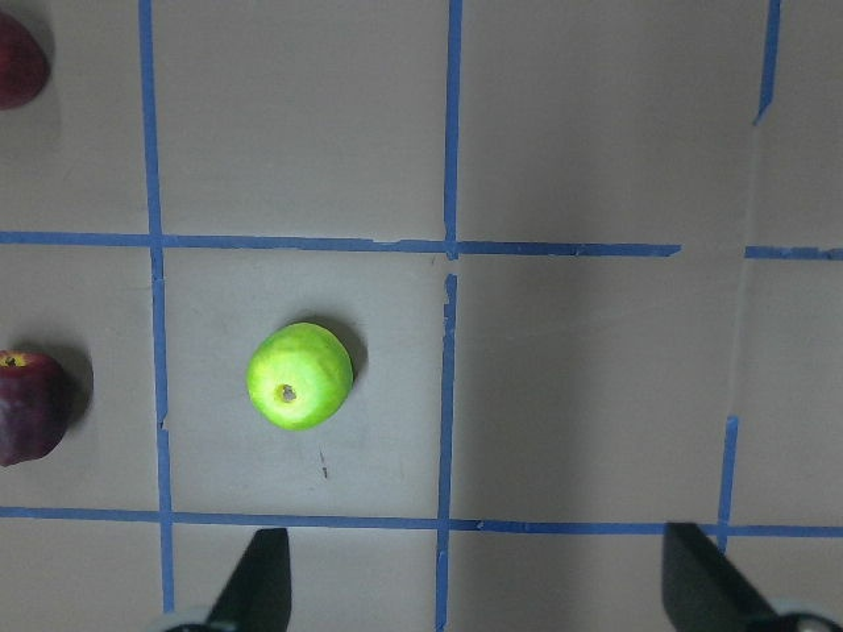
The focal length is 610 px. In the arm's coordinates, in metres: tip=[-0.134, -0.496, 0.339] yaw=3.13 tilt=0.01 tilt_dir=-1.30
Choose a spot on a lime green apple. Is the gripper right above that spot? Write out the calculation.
Lime green apple: pixel (299, 377)
Where the gripper would land: (445, 346)
Error right in the image ≈ -0.108 m
Error up in the image ≈ -0.011 m
Image right, in the arm's axes = (cos(yaw), sin(yaw)) = (cos(3.13), sin(3.13)) = (-1.000, 0.012)
Image up, in the arm's axes = (-sin(yaw), cos(yaw)) = (-0.012, -1.000)
Move = error right · image right + error up · image up = -0.108 · (-1.000, 0.012) + (-0.011) · (-0.012, -1.000) = (0.108, 0.010) m
Goal = tip + move = (-0.134, -0.496) + (0.108, 0.010) = (-0.026, -0.486) m
Length of the move = √(0.108² + 0.010²) = 0.108 m
Lined up (within 0.02 m)? 0.108 ≥ 0.02, so no
